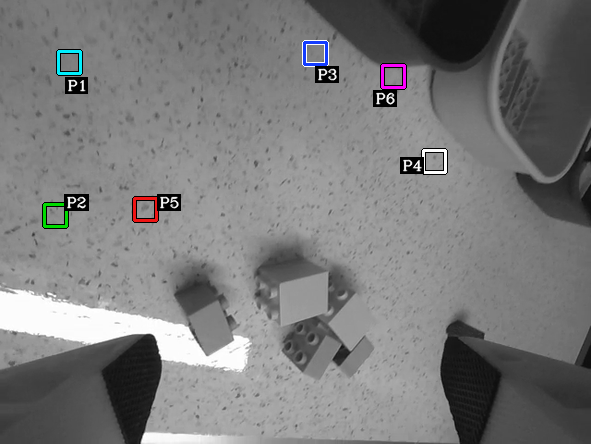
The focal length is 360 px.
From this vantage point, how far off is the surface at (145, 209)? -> The camera is 20.7 centimeters from the surface at (145, 209).
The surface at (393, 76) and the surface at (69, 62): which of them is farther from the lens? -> The surface at (393, 76) lies farther out.
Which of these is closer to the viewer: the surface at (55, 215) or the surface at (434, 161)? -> The nearer one is the surface at (55, 215).
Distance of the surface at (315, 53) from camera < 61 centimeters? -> yes
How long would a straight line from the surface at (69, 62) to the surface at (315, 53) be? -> Around 14.7 centimeters.
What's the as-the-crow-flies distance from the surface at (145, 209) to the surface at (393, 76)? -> I'd say 20.9 centimeters.
